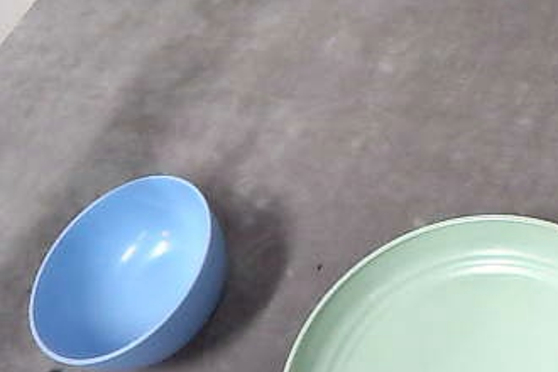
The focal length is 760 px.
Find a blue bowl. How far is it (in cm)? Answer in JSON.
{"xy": [129, 284], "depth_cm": 53.1}
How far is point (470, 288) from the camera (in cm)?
41.0
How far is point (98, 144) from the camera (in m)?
0.658
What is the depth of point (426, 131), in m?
0.500
